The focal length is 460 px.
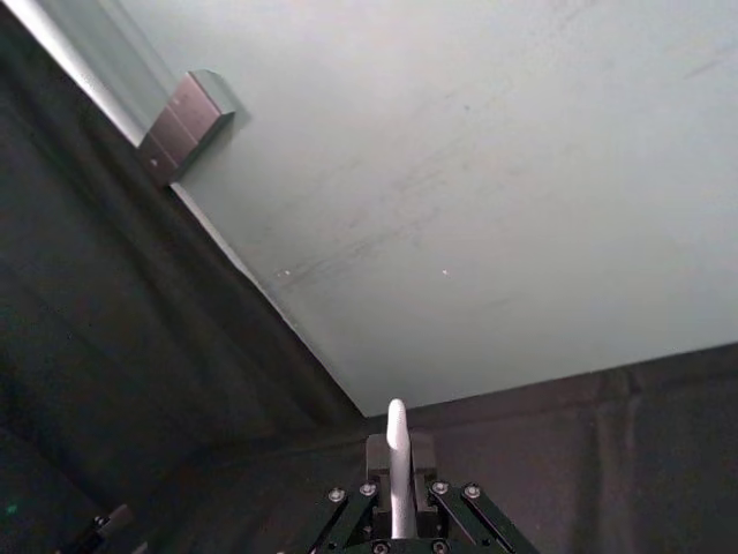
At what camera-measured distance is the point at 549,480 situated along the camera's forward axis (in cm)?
34.3

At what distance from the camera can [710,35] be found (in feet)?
1.591

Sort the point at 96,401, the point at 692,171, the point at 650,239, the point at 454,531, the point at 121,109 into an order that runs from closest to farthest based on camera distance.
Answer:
the point at 454,531
the point at 692,171
the point at 650,239
the point at 96,401
the point at 121,109

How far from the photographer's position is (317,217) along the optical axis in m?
0.852

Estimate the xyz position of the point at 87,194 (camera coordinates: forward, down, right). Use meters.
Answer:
(0.895, -0.165, -0.559)

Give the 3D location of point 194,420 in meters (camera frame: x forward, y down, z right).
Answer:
(0.952, 0.302, -0.367)

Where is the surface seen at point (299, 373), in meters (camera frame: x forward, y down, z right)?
(1.019, 0.215, -0.155)

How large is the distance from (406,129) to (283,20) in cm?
25.1

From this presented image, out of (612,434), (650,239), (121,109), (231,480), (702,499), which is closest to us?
(702,499)

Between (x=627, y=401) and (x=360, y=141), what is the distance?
0.539m

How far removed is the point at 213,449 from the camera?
865 mm

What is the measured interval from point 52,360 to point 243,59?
2.093 feet

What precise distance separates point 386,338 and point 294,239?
0.275m

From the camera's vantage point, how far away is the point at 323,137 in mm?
759

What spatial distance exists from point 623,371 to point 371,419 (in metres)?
0.310

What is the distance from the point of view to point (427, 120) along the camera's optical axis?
0.668m

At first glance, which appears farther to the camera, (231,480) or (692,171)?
(231,480)

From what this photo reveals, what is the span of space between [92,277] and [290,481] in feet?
1.933

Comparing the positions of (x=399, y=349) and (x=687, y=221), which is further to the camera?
(x=399, y=349)

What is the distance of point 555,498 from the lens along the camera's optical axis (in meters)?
0.328

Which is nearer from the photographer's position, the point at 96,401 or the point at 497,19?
the point at 497,19

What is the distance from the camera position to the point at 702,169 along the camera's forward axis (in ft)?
1.793

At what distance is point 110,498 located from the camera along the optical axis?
0.841 m
